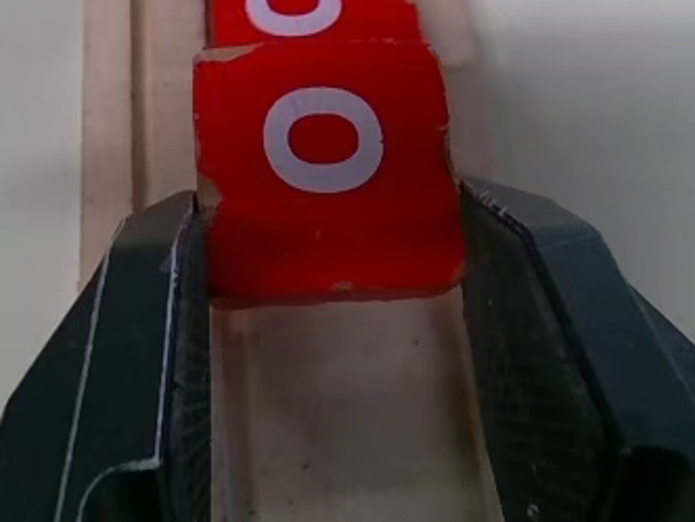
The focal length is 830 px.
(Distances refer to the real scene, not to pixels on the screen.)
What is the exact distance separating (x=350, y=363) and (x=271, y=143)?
32 mm

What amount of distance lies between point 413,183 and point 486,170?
32 mm

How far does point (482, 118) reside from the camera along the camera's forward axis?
5.10 inches

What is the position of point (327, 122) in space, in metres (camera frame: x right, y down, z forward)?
(-0.002, -0.017, 0.098)

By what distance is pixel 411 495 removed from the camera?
0.353 feet

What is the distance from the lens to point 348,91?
0.100 metres

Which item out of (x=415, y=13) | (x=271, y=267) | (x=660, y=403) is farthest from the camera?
(x=415, y=13)

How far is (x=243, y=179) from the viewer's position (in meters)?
0.095

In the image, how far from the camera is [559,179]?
0.129 m

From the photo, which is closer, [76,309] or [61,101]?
[76,309]

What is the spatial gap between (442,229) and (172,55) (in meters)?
0.052

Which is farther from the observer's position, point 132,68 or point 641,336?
point 132,68

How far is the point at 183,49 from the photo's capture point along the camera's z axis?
12.2 centimetres

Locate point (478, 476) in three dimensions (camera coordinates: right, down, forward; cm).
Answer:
(1.6, 2.7, 11.1)

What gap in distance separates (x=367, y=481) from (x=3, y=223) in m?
0.060

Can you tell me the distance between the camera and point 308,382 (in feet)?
0.361

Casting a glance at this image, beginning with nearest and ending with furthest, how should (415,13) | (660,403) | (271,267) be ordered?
(660,403), (271,267), (415,13)

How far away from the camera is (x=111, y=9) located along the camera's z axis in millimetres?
123

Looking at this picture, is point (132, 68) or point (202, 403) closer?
point (202, 403)

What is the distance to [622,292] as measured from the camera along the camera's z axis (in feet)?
0.239

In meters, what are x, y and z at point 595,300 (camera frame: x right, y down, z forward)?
(0.020, 0.003, 0.072)

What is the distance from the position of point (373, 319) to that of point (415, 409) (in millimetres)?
13
